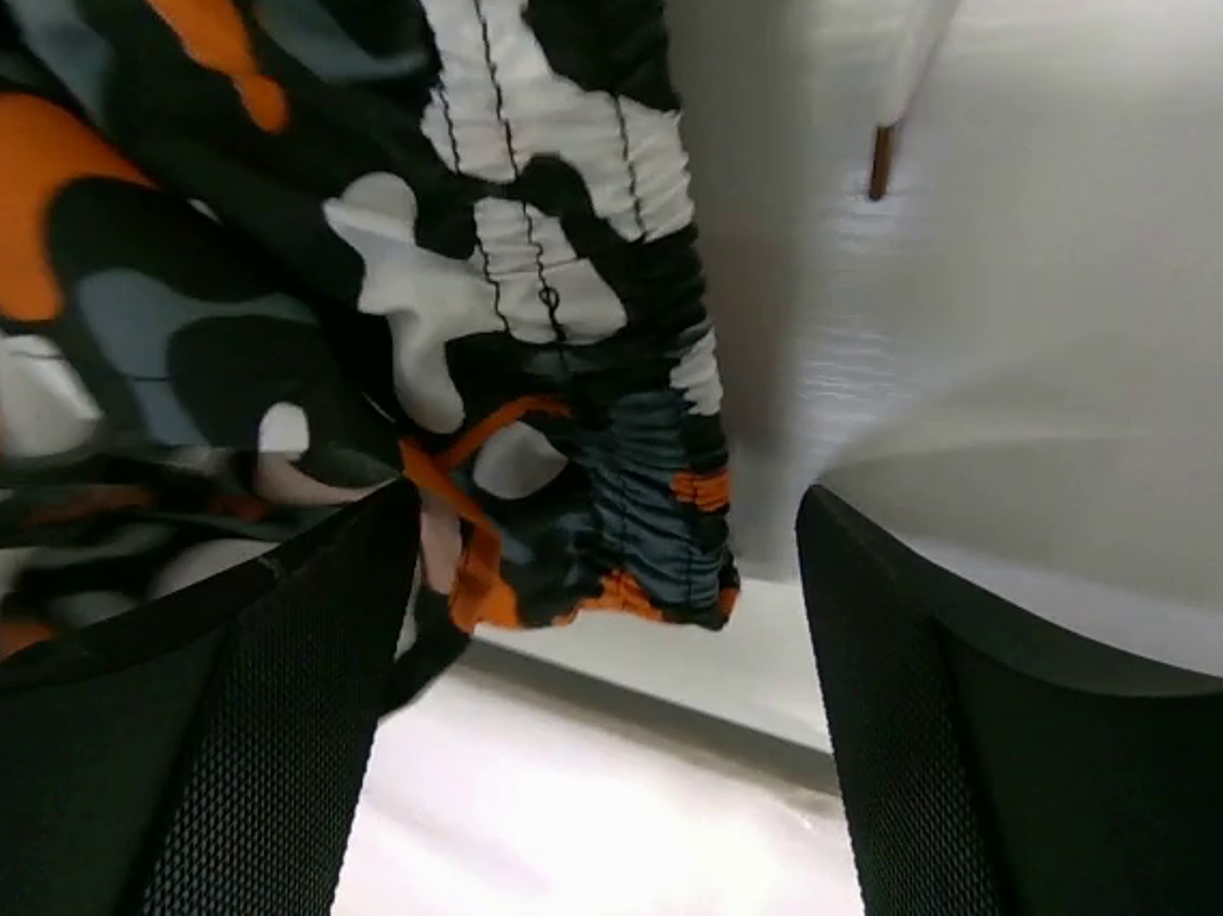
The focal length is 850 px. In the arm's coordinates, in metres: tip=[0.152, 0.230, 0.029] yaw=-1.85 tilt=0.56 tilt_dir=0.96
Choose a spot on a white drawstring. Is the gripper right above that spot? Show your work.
White drawstring: pixel (923, 13)
Going straight down, the gripper lands at: (604, 514)
Offset right in the image ≈ 0.032 m
Offset up in the image ≈ 0.083 m
Image right, in the arm's axes = (cos(yaw), sin(yaw)) = (cos(-1.85), sin(-1.85)) = (-0.276, -0.961)
Image up, in the arm's axes = (-sin(yaw), cos(yaw)) = (0.961, -0.276)
Move = offset right * image right + offset up * image up = 0.032 * (-0.276, -0.961) + 0.083 * (0.961, -0.276) = (0.071, -0.054) m
Target = tip + move = (0.152, 0.230) + (0.071, -0.054) = (0.223, 0.176) m
Distance to move = sqrt(0.071^2 + (-0.054)^2) = 0.089 m
Lined up (within 0.02 m)? 0.089 >= 0.02, so no
